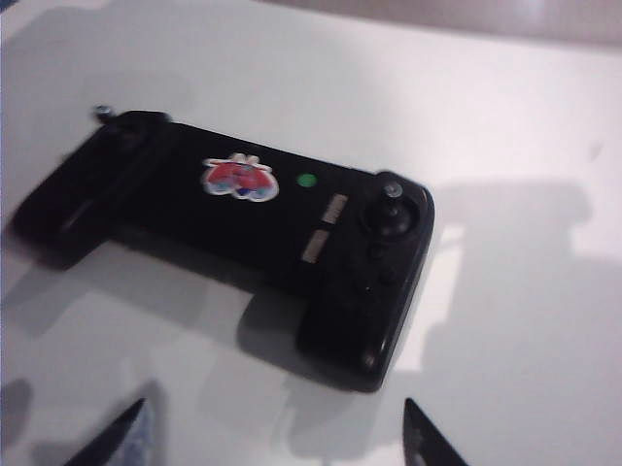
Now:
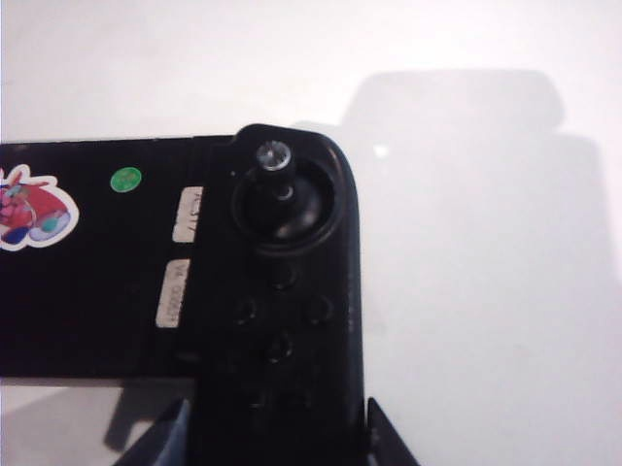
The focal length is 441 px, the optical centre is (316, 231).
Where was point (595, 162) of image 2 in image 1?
[553, 200]
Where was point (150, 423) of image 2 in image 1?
[271, 314]
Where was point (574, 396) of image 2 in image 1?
[522, 324]
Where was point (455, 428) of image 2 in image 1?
[448, 333]
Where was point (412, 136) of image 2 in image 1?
[439, 176]
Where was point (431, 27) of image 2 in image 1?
[458, 114]
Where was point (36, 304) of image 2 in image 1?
[223, 236]
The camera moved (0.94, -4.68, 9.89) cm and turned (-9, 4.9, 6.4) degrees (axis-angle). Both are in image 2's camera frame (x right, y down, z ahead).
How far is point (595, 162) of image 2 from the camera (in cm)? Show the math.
Match in image 1: (553, 200)
Lens distortion: small
Corrected for the turn = (553, 200) rotated by (9, -4.9, -6.4) degrees = (504, 108)
Shift in x = 504 - 595 = -91 px
Pixels from centre = 504 - 316 = 188 px
Depth = (focal length * move right - pixels from centre * move ahead) / shift = (441 * 0.94 - 188 * 9.89) / (-91) = (414.54 - 1859.32) / (-91) = -1444.78 / (-91) = 15.9 cm
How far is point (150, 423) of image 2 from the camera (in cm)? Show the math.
Match in image 1: (271, 314)
Lens distortion: small
Corrected for the turn = (271, 314) rotated by (9, -4.9, -6.4) degrees = (239, 251)
Shift in y = 251 - 423 = -172 px
Pixels from centre = 251 - 231 = 20 px
Depth = (focal length * move down - pixels from centre * move ahead) / shift = (441 * (-4.68) - 20 * 9.89) / (-172) = (-2063.88 - 197.8) / (-172) = -2261.68 / (-172) = 13.1 cm
